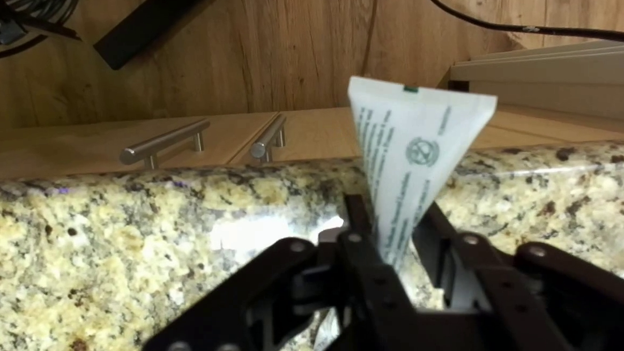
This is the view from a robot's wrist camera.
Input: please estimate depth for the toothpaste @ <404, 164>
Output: About 140 mm from the camera.
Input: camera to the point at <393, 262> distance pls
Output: That's 147 mm.
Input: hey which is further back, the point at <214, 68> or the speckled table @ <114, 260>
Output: The point at <214, 68>, by depth.
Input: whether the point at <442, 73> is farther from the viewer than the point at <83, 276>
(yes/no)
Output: Yes.
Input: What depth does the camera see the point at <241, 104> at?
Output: Estimated at 1051 mm.
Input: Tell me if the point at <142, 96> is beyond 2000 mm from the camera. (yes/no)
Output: No.
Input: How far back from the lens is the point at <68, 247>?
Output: Around 193 mm.
